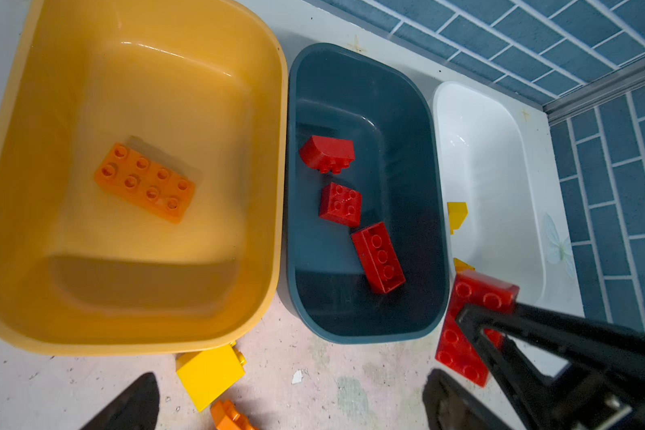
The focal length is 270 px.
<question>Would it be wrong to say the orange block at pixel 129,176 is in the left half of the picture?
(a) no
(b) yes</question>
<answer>(a) no</answer>
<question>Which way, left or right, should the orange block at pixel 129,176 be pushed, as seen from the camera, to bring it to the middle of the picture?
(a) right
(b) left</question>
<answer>(a) right</answer>
